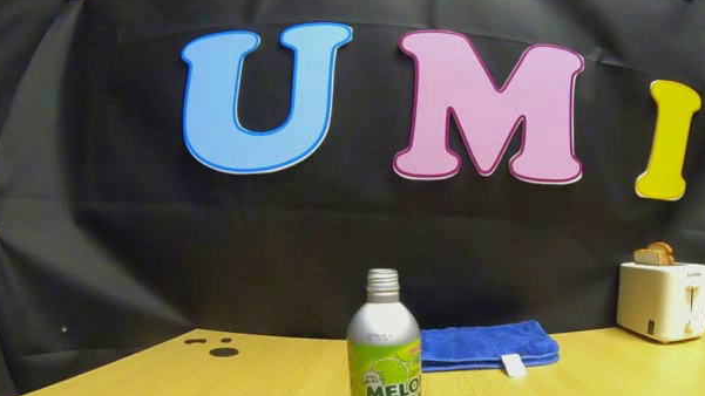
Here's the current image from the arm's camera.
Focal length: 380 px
(1) Which is closest to the camera between point (495, 175) and the melon soda bottle at (384, 366)?
Solution: melon soda bottle at (384, 366)
(2) Tell me if point (678, 211) is nearer to the camera than 25 cm. (Y/N)
Solution: N
(3) For this photo, is point (575, 300) or point (399, 362) closer to the camera?
Solution: point (399, 362)
(4) What's the distance from my viewpoint to point (208, 323) in centimeters?
Solution: 63.4
